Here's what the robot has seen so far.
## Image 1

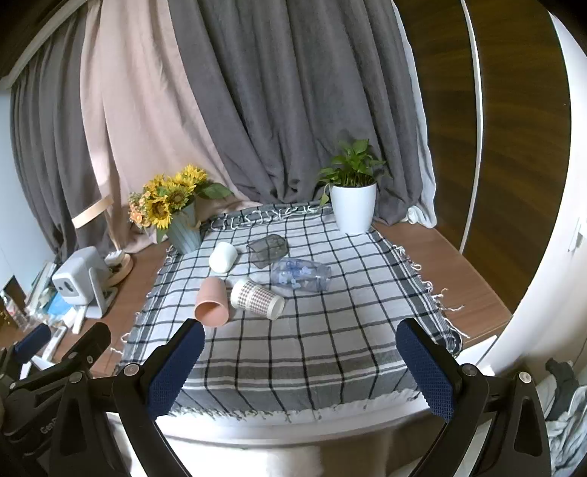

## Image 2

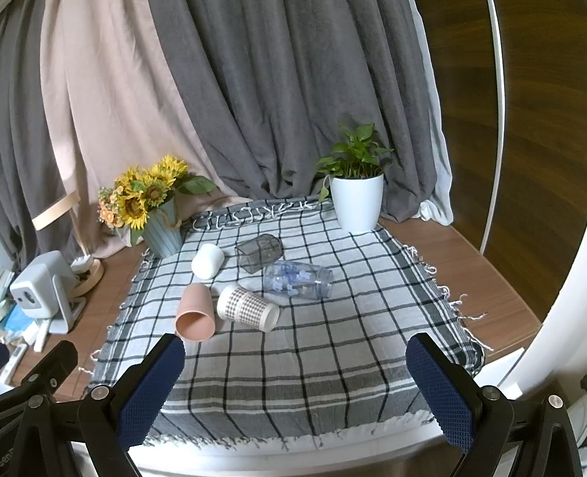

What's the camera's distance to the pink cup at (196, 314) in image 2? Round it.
18 inches
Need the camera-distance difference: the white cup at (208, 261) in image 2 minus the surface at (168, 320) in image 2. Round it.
3 inches
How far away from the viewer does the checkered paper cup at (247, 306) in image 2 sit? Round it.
17 inches
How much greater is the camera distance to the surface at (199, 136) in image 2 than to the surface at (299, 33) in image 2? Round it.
7 inches
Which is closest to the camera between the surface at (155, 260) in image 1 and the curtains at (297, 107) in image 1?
The curtains at (297, 107) in image 1
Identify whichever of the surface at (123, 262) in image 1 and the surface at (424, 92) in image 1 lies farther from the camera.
The surface at (123, 262) in image 1
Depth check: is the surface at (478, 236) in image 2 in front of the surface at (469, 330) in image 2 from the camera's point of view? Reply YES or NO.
NO
